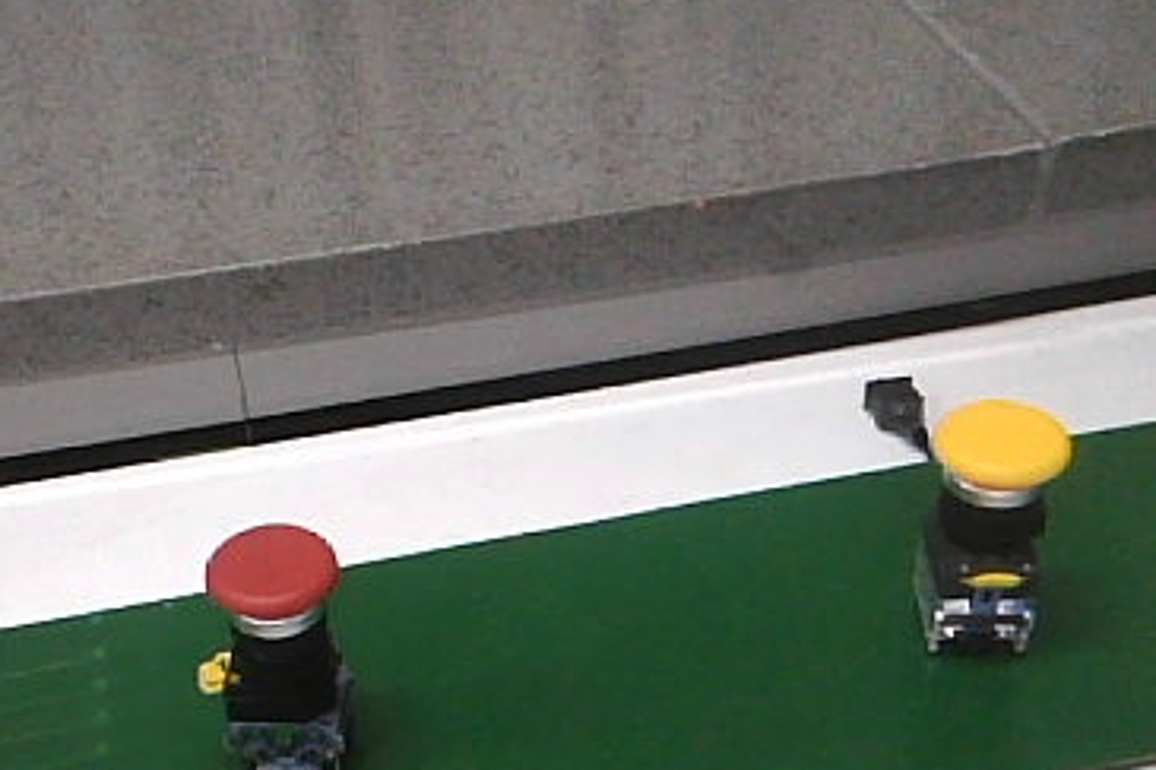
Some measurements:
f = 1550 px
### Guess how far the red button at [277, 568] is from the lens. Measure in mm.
431 mm.

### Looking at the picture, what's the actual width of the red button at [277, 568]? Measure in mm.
36 mm.

